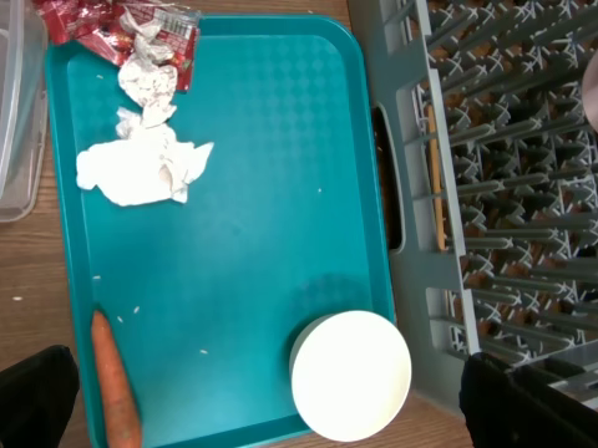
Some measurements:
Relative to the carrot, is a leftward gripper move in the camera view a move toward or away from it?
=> toward
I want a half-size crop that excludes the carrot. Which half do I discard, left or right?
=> left
